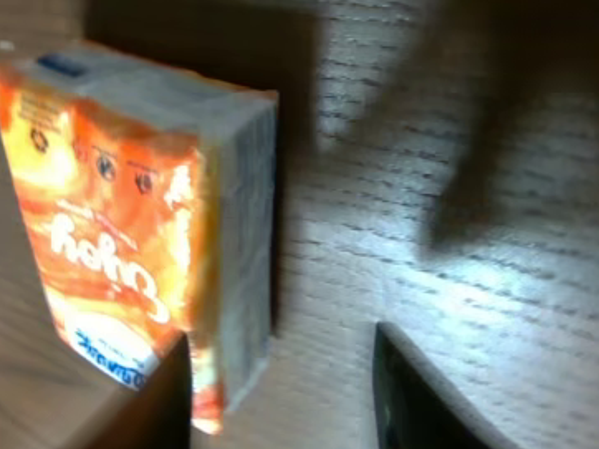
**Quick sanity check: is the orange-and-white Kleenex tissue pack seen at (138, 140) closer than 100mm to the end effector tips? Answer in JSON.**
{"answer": true}

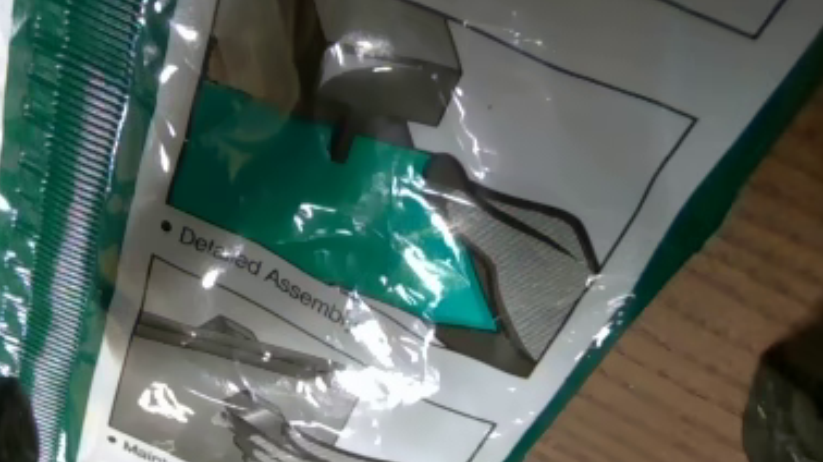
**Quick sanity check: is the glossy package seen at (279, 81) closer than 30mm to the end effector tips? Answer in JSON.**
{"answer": false}

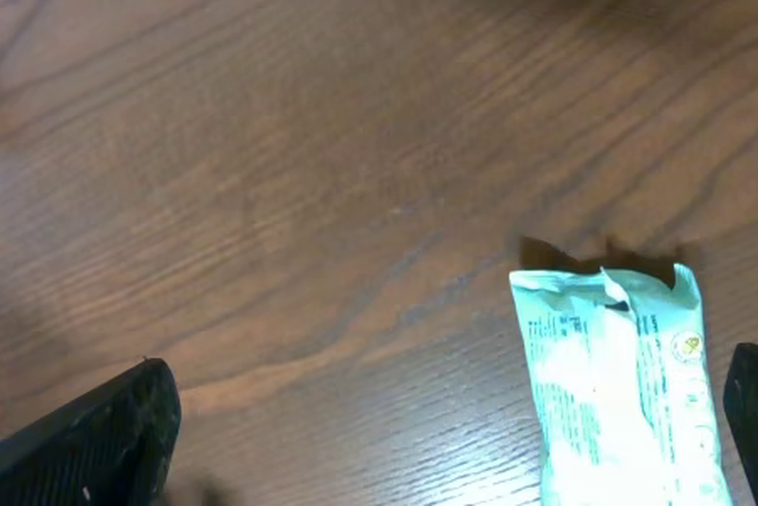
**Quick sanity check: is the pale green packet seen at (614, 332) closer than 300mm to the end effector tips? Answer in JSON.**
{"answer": true}

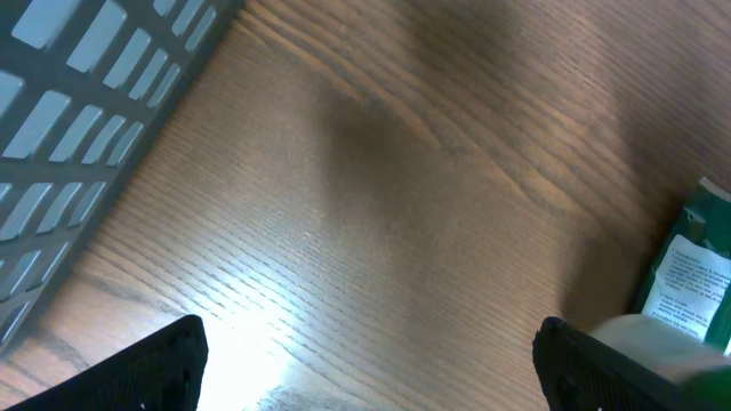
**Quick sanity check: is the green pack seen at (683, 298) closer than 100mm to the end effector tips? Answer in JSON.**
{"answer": false}

